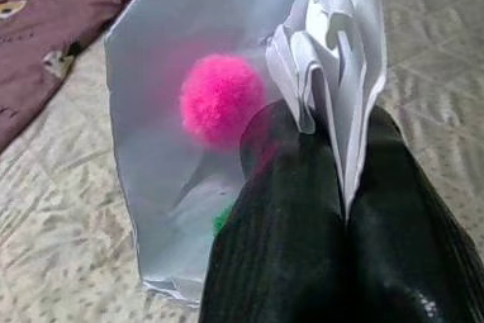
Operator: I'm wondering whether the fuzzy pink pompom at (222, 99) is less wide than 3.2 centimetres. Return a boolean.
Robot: True
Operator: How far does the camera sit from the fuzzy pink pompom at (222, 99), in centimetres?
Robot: 11.0
